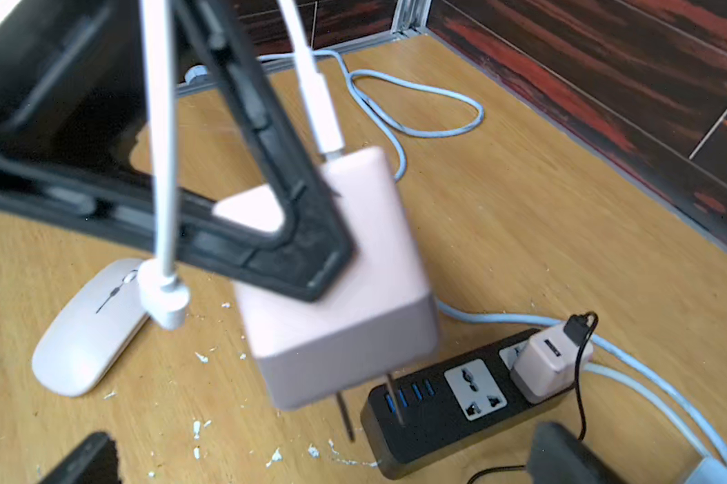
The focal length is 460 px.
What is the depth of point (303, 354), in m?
0.096
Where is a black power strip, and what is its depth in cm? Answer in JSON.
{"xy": [460, 400], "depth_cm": 32.4}
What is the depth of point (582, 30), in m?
0.579
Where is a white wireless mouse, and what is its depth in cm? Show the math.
Location: (87, 336)
Edges: (67, 304), (124, 348)
Span in the image = sqrt((124 - 67)**2 + (348 - 304)**2) = 72 px
Physical span ~ 5.6 cm
Distance = focal length * physical span / span in the image = 460 * 5.6 / 72 = 35.8 cm
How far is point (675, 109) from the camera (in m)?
0.519
